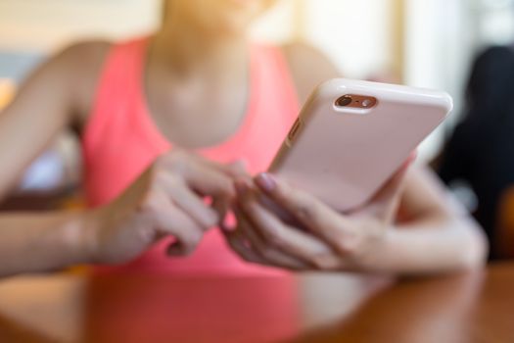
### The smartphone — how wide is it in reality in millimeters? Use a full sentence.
The smartphone has a width of 61 mm.

